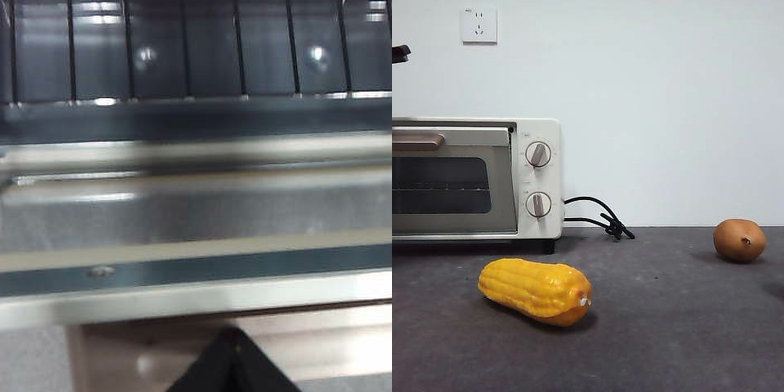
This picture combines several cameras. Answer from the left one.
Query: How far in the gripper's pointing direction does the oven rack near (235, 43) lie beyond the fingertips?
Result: 181 mm
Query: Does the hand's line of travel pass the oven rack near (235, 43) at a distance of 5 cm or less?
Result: no
